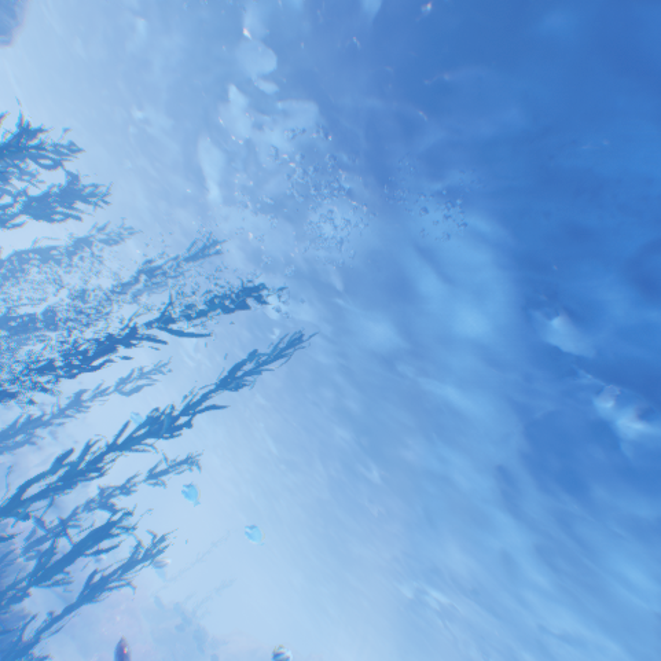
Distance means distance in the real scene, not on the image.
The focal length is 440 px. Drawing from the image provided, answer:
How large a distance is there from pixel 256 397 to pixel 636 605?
67.4ft

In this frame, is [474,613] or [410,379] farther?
[474,613]

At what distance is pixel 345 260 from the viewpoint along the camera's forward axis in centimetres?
1471

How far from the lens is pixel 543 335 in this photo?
10.2m

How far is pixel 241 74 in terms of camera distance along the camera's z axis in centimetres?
1480

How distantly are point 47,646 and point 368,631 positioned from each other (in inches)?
860

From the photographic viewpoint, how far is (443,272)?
38.7ft

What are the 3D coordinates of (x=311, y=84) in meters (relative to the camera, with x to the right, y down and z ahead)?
(-0.48, -6.64, 12.67)

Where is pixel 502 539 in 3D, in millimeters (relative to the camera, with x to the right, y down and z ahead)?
(6071, 7405, 14593)

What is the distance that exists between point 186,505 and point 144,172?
67001mm

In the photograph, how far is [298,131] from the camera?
45.4 feet

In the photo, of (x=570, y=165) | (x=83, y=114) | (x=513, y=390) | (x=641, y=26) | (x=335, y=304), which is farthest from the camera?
(x=83, y=114)

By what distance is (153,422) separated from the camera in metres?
8.66

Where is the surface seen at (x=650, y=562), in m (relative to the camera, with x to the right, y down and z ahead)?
(8.30, 6.03, 10.41)

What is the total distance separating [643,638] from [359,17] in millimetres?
18193

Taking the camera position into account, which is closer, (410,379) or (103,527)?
(103,527)

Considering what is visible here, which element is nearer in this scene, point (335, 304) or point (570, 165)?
point (570, 165)

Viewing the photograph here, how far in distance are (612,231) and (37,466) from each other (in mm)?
28245

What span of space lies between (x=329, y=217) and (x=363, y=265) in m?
1.91

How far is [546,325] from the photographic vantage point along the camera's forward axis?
10.1 metres

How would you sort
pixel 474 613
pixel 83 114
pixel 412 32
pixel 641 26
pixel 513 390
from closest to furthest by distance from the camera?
pixel 641 26 < pixel 412 32 < pixel 513 390 < pixel 474 613 < pixel 83 114

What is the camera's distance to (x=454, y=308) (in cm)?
1201

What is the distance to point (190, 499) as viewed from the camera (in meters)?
9.34
